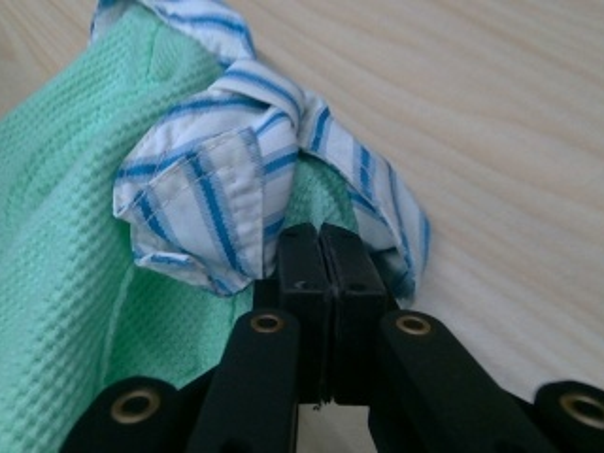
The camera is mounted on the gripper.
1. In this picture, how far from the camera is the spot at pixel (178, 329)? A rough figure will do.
about 93 mm
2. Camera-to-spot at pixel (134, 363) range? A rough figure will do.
about 89 mm
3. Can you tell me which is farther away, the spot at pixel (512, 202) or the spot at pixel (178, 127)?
the spot at pixel (512, 202)
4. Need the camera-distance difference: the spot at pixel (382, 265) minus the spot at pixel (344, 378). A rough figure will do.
about 22 mm
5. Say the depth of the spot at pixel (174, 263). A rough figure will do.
about 91 mm
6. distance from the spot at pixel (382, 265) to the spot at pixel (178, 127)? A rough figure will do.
about 60 mm
